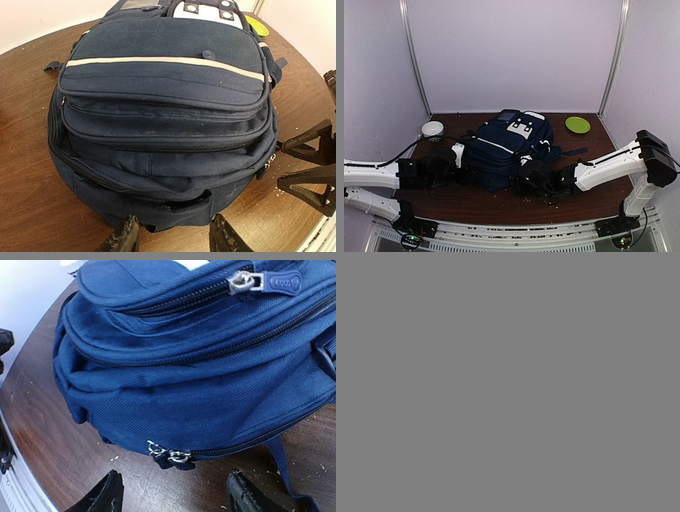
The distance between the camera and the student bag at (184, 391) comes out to eight centimetres.
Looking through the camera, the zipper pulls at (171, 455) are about ten centimetres away.
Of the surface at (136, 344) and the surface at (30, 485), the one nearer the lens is the surface at (136, 344).
